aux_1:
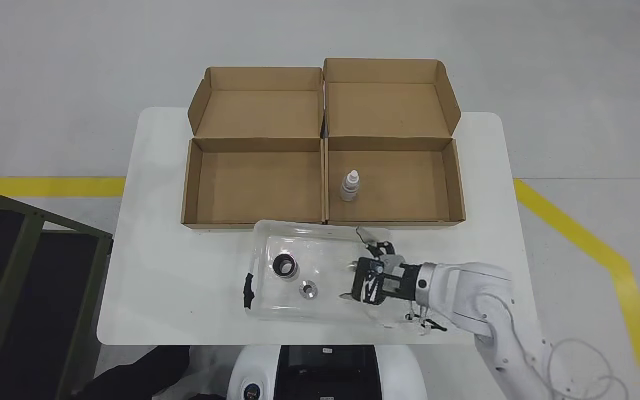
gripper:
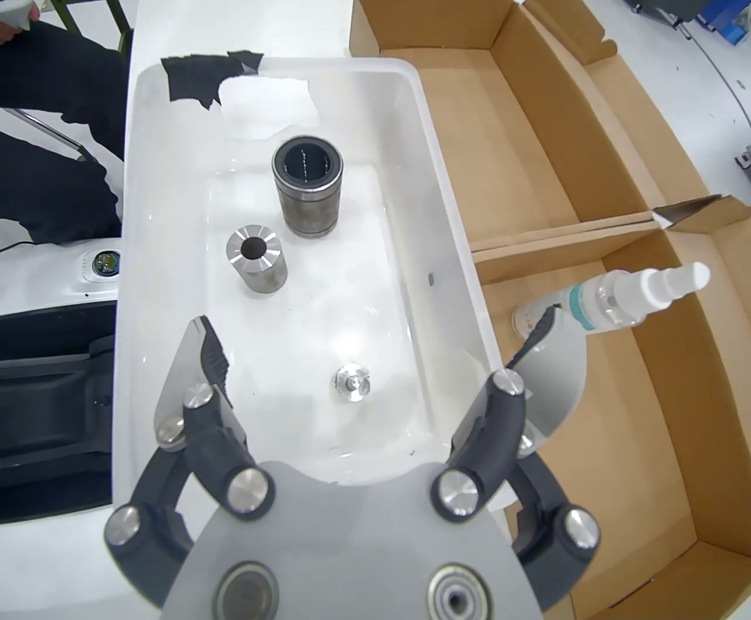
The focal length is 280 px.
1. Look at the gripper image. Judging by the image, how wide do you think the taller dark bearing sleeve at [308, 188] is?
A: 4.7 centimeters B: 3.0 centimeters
A
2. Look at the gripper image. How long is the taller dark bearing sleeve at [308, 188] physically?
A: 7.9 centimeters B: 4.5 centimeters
A
